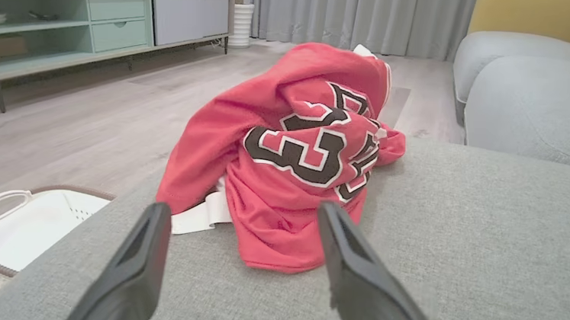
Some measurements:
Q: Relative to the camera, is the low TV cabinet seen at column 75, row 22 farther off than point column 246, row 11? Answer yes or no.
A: No.
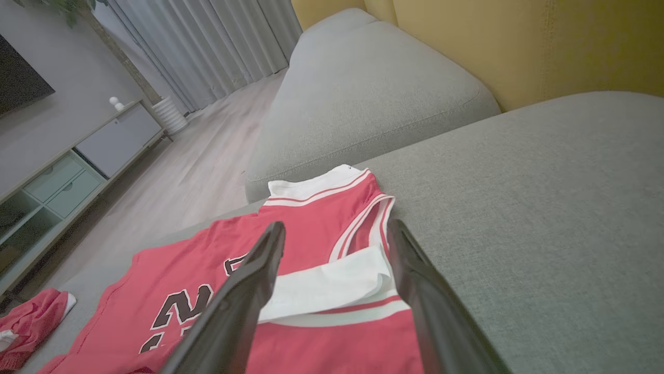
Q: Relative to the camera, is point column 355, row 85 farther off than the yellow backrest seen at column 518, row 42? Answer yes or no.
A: Yes.
